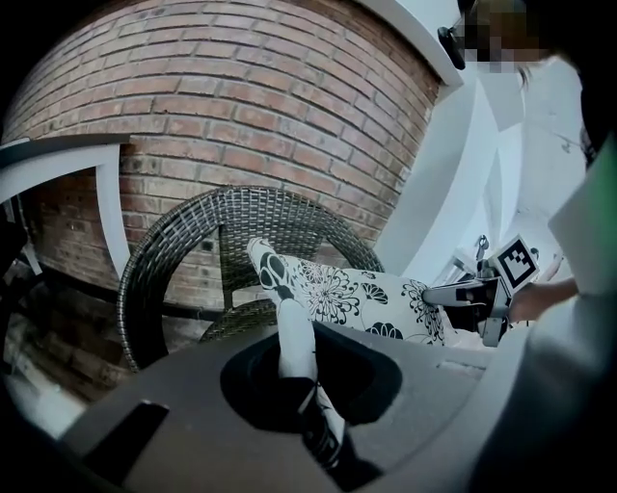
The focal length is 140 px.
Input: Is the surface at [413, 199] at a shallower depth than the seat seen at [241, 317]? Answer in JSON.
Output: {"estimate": false}
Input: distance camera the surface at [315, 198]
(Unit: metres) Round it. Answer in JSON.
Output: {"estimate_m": 0.47}
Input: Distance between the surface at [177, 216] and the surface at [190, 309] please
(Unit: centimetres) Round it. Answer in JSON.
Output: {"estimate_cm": 57}
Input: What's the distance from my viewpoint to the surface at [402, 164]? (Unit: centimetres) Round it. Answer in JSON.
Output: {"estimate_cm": 48}
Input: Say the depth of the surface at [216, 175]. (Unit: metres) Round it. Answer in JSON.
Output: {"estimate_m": 0.34}
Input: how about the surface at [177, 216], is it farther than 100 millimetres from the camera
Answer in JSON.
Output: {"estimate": true}
